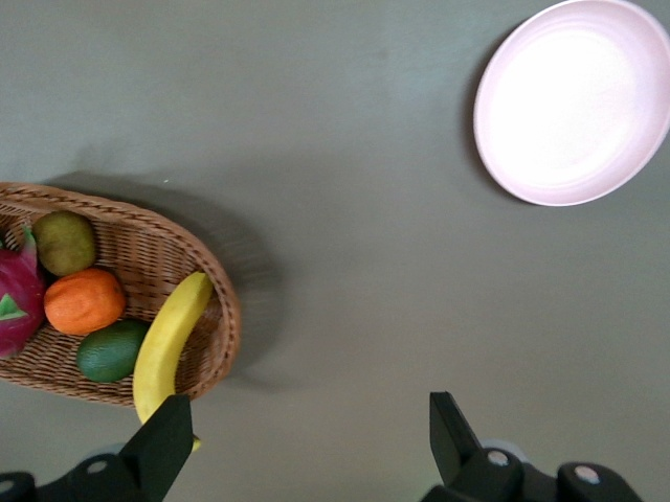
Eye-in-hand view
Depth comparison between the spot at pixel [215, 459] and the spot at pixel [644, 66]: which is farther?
the spot at pixel [215, 459]

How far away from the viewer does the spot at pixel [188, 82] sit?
0.422 metres

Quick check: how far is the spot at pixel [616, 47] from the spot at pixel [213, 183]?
0.435 metres

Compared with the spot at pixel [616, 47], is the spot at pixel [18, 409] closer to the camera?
no

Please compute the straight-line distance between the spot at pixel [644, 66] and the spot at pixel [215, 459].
0.705 metres

